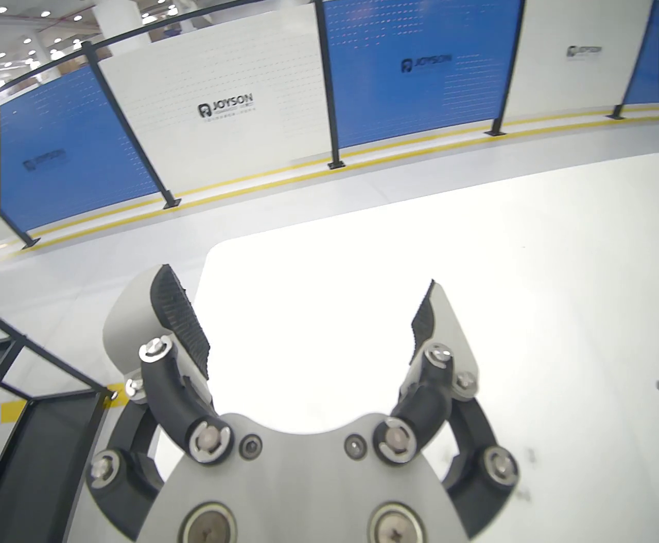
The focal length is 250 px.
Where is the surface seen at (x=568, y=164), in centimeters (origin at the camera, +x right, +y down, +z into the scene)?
(189.1, -81.4, 165.9)

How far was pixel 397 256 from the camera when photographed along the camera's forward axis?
32.2 cm

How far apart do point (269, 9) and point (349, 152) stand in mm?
1091

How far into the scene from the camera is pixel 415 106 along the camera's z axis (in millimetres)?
1918

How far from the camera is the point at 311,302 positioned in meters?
0.287

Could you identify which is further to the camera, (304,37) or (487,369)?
(304,37)

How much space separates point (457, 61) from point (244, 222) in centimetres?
201.6

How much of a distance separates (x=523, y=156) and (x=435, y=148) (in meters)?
0.666

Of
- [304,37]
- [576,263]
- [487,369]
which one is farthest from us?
[304,37]

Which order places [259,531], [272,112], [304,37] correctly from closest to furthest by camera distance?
[259,531] < [304,37] < [272,112]

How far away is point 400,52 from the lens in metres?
1.651

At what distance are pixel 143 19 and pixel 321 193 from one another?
62.46 inches

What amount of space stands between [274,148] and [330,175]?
0.512 metres

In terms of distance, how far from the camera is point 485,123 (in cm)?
212.2

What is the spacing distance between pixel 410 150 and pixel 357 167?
51.4 cm

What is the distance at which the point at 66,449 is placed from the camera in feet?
2.995

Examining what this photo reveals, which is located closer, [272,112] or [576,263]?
[576,263]

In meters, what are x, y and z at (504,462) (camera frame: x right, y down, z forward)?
(0.053, 0.051, 0.062)

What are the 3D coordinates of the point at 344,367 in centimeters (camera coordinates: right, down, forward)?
(3.0, 8.6, 22.5)

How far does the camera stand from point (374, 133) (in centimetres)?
202.1

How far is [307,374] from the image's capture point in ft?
0.740

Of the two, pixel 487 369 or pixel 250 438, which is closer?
pixel 250 438

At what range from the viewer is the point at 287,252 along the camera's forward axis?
362 mm
